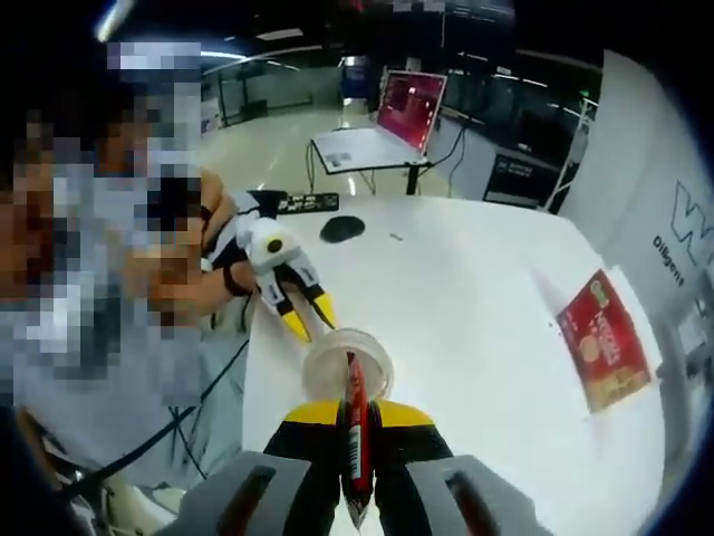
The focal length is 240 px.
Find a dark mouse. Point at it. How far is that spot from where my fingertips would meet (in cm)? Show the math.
Where the fingertips would meet: pixel (377, 385), depth ≈ 12.8 cm
Dark mouse: pixel (340, 228), depth ≈ 50.3 cm
Forward = object depth − fingertip depth = 50.3 − 12.8 = 37.5 cm
Right of the fingertips ≈ -5.0 cm
Down from the fingertips ≈ -18.9 cm
Total distance = √(forward² + right² + down²) = √(37.5² + (-5.0)² + (-18.9)²) = 42.3 cm
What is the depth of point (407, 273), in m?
0.45
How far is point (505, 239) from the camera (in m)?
0.54
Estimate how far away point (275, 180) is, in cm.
223.7
